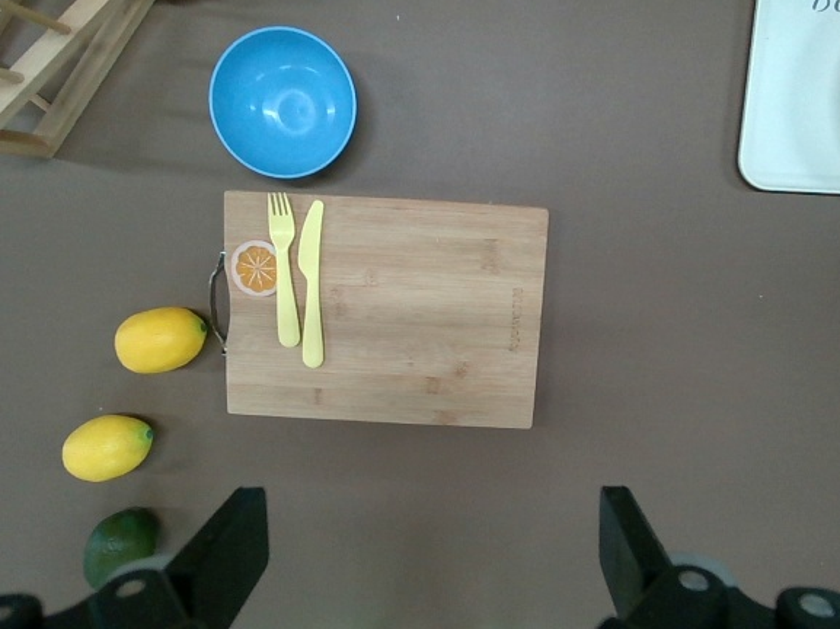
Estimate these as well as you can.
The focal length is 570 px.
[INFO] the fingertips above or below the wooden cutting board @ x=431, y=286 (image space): below
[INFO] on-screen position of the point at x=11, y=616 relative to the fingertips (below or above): below
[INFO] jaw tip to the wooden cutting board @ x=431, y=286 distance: 429 millimetres
